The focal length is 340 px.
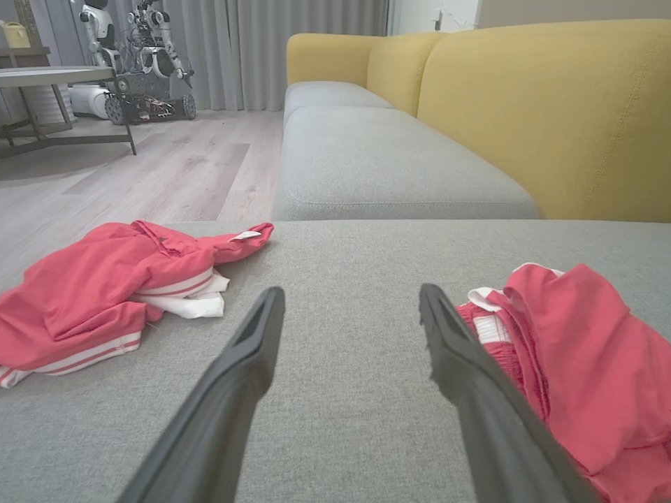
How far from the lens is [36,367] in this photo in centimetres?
24.7

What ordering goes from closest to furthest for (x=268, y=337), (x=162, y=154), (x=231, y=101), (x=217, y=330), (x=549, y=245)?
(x=268, y=337) < (x=217, y=330) < (x=549, y=245) < (x=162, y=154) < (x=231, y=101)

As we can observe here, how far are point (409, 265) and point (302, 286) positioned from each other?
0.401 feet

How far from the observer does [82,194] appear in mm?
1534

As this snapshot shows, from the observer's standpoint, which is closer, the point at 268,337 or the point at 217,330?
the point at 268,337

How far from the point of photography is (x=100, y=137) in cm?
215.6

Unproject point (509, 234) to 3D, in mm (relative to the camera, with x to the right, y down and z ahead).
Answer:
(239, -24, 460)

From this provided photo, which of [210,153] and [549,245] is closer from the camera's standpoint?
[549,245]

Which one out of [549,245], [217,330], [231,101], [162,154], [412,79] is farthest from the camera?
[231,101]

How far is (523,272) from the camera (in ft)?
0.746

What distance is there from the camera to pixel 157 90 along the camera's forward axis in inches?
117.13

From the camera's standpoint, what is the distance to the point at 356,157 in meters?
0.808

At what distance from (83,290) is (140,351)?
6.8cm

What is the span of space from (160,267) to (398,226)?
1.027ft

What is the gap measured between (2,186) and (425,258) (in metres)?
2.099

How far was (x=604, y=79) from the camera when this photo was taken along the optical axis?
0.612m

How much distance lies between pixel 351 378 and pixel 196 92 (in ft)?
12.903

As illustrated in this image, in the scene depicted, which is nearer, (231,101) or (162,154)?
(162,154)

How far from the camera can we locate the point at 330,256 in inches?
15.72

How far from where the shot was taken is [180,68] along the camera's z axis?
9.867 ft

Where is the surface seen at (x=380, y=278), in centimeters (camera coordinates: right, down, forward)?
(4.7, 2.8, 35.4)

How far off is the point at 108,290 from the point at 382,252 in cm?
27.3

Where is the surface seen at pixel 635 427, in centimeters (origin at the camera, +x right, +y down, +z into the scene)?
(17.3, 10.2, 17.9)
